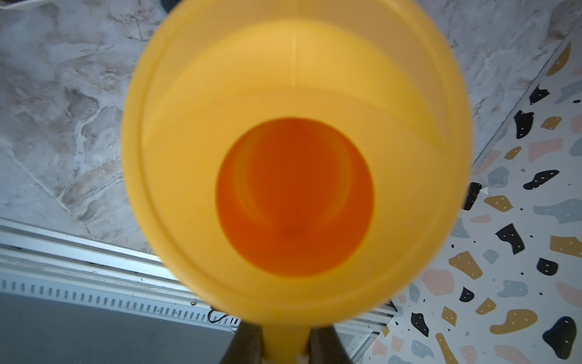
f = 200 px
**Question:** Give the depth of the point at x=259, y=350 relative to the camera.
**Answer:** 5.9 centimetres.

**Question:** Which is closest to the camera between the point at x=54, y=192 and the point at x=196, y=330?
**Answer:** The point at x=54, y=192.

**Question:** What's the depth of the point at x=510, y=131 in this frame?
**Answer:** 40.5 centimetres.

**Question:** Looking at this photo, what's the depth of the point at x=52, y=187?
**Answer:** 26.2 centimetres.

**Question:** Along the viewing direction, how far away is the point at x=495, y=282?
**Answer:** 36.2 centimetres.

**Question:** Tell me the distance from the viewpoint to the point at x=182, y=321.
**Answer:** 38.7 centimetres.

